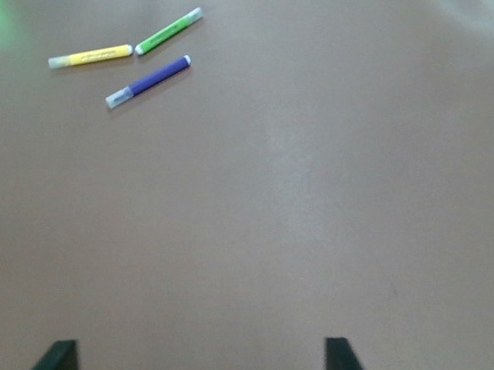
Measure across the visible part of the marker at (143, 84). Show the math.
Real size ≈ 13.0 cm
Endpoints: (108, 104), (190, 58)
Size in the image = √((190 − 108)² + (104 − 58)²) = 94 px
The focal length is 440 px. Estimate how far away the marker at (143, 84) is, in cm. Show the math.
Distance = focal length × real size / size in the image = 440 × 13.0 / 94 = 60.9 cm
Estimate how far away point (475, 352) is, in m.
0.323
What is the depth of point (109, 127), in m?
0.563
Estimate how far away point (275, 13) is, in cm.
69.0
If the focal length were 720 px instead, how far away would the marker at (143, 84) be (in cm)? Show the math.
Distance = focal length × real size / size in the image = 720 × 13.0 / 94 = 99.6 cm
